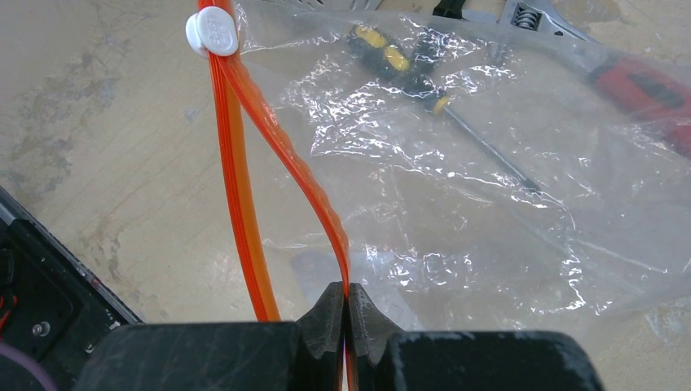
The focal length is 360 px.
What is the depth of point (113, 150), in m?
0.358
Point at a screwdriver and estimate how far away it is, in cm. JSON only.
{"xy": [407, 69], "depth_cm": 30.3}
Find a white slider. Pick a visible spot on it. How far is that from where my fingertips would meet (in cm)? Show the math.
Where the fingertips would meet: pixel (346, 287), depth ~ 14.6 cm
White slider: pixel (212, 32), depth ~ 11.1 cm
Forward = object depth - fingertip depth = 11.1 - 14.6 = -3.5 cm
Right of the fingertips ~ -4.2 cm
Down from the fingertips ~ -8.9 cm
Distance = sqrt(forward**2 + right**2 + down**2) = sqrt((-3.5)**2 + (-4.2)**2 + (-8.9)**2) = 10.4 cm
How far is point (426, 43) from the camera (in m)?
0.303
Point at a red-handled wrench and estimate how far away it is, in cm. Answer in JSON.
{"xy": [644, 85], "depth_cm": 25.2}
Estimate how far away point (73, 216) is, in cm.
35.5
